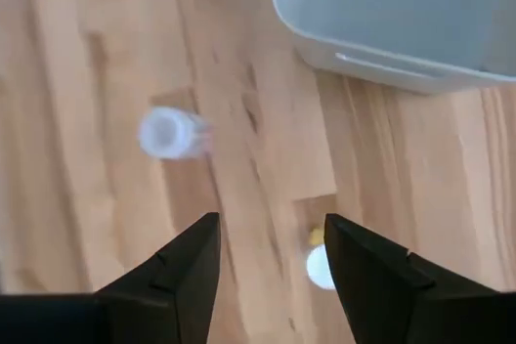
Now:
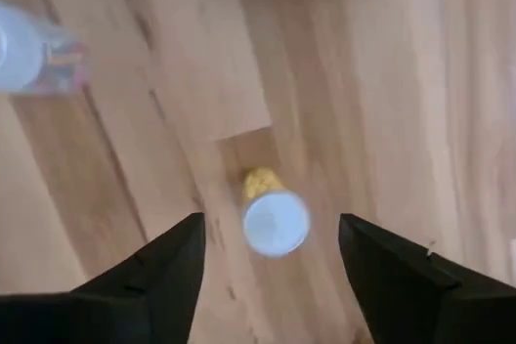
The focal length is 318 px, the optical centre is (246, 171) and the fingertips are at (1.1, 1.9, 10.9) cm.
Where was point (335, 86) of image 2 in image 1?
[390, 167]
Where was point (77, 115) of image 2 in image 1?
[198, 172]
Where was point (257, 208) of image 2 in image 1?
[317, 254]
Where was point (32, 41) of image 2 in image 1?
[188, 128]
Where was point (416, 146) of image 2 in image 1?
[461, 219]
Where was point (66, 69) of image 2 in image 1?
[199, 143]
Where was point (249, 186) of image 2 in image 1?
[314, 236]
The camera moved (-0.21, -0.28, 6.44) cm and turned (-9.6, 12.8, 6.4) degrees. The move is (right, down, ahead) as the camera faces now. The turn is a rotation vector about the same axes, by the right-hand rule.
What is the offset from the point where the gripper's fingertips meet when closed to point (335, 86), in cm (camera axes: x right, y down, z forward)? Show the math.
Same point in image 1: (390, 167)
Lens distortion: small
Without the rotation = (390, 167) rotated by (9.6, -12.8, -6.4) degrees = (309, 104)
Disparity in x = 309 - 335 = -26 px
Pixels from centre = 309 - 246 = 63 px
Depth = (focal length × move right - pixels from centre × move ahead) / disparity = (318 × (-0.21) - 63 × 6.44) / (-26) = (-66.78 - 405.72) / (-26) = -472.5 / (-26) = 18.2 cm
Right of the camera = (x - centre x) × depth / focal length = (335 - 246) × 18.2 / 318 = 5.1 cm
Down from the camera = (y - centre y) × depth / focal length = (86 - 171) × 18.2 / 318 = -4.9 cm
Offset = (right, down, depth) - fingertips = (5.1, -4.9, 18.2) - (1.1, 1.9, 10.9) = (4.0, -6.8, 7.3) cm
Between the fingers? no
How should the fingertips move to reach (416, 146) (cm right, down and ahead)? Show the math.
Same point in image 1: (461, 219)
Lens distortion: small
Without the rotation = (461, 219) rotated by (9.6, -12.8, -6.4) degrees = (370, 145)
Disparity in x = 370 - 416 = -46 px
Pixels from centre = 370 - 246 = 124 px
Depth = (focal length × move right - pixels from centre × move ahead) / disparity = (318 × (-0.21) - 124 × 6.44) / (-46) = (-66.78 - 798.56) / (-46) = -865.34 / (-46) = 18.8 cm
Right of the camera ≈ 10.2 cm
Down from the camera ≈ -1.5 cm
Offset = (right, down, depth) - fingertips = (10.2, -1.5, 18.8) - (1.1, 1.9, 10.9) = (9.1, -3.4, 7.9) cm
Between the fingers? no
